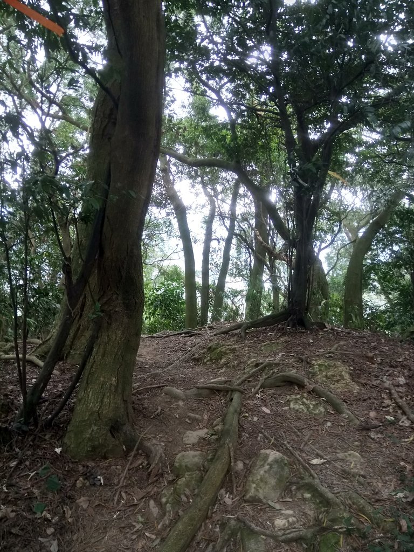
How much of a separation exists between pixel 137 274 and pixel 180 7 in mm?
4806

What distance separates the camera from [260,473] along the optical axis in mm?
3461

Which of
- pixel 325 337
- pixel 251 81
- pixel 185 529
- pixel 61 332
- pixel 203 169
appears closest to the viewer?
pixel 185 529

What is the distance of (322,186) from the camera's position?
6.73 meters

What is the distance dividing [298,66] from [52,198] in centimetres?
501

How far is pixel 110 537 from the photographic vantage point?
3.07 metres

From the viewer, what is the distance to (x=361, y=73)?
19.9 feet

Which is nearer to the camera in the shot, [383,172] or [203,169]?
[383,172]

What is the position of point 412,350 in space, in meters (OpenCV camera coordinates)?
(2.90, 1.05, 6.16)

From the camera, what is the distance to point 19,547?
2.89 m

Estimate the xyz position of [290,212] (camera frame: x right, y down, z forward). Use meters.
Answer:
(1.41, -1.07, 7.30)

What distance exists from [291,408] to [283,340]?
1.85 metres

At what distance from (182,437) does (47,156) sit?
268cm

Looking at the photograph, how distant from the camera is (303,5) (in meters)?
6.47

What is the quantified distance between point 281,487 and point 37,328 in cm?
498

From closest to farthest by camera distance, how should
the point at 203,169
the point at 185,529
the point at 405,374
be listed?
the point at 185,529 → the point at 405,374 → the point at 203,169

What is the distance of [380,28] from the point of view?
5484mm

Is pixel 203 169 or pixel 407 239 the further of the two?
pixel 203 169

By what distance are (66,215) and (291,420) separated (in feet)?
9.41

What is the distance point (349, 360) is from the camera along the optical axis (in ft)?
17.7

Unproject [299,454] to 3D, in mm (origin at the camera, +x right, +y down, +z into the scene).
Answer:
(794, 1522, 3719)

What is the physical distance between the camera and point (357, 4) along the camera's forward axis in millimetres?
5484

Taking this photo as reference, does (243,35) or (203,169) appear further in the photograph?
(203,169)
